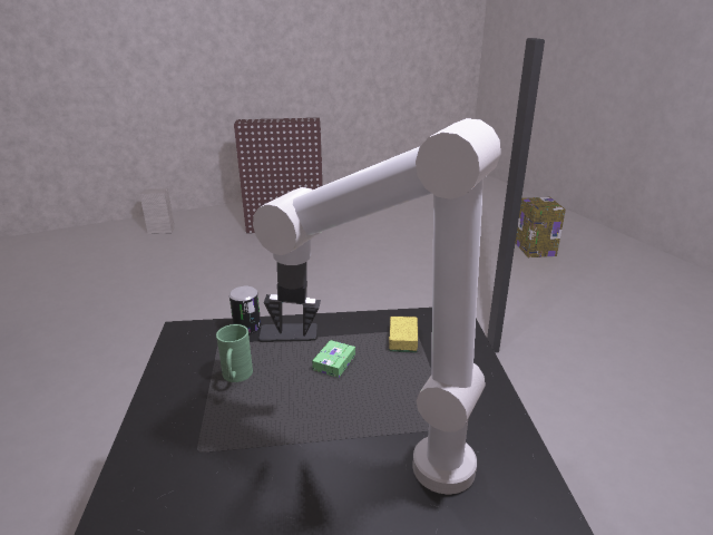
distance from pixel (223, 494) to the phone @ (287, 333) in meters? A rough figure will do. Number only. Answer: 0.5
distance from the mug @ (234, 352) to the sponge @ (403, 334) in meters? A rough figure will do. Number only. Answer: 0.4
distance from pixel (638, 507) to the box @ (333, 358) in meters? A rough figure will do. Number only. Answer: 1.3
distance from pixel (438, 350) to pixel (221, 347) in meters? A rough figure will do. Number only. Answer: 0.6
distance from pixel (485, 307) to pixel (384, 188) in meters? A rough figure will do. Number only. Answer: 2.3
